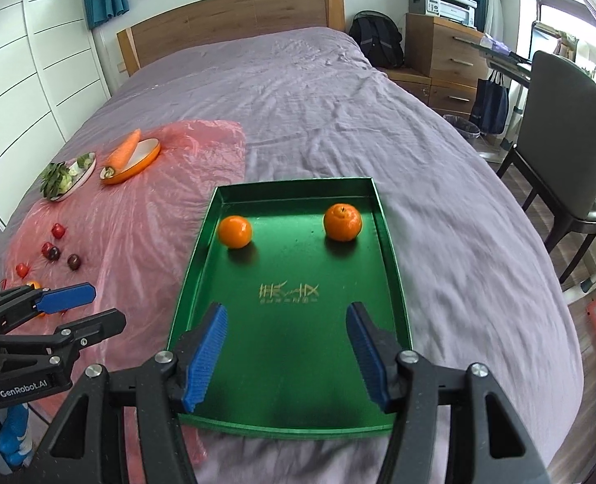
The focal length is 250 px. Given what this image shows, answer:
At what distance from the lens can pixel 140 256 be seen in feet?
0.972

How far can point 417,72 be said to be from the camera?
4.034 feet

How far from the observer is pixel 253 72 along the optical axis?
846mm

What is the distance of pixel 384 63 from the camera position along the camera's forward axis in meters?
1.210

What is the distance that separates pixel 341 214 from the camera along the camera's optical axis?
0.914 ft

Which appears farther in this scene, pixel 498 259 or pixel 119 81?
pixel 119 81

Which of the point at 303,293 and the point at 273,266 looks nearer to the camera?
the point at 303,293

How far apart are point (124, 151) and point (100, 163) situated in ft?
0.495

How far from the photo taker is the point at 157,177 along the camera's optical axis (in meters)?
0.412

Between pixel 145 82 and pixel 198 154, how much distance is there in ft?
3.702

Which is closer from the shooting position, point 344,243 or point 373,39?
point 344,243

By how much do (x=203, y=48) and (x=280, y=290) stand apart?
1.488 m

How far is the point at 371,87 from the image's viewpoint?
633 millimetres

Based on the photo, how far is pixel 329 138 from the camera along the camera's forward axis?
1.492 ft

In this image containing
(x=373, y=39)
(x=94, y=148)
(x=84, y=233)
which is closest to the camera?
(x=84, y=233)

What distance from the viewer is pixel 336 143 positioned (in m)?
0.439

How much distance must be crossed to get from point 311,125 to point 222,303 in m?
0.411

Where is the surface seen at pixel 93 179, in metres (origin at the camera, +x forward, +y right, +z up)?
(0.485, -0.527, 0.164)

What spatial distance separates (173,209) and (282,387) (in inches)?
11.57

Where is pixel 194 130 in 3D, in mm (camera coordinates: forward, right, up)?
(467, -217, 236)

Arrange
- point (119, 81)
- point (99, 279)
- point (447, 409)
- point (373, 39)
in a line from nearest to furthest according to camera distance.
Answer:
point (447, 409), point (99, 279), point (373, 39), point (119, 81)

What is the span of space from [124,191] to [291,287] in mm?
382

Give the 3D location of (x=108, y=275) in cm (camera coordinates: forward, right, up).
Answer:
(28.0, -26.2, -4.8)
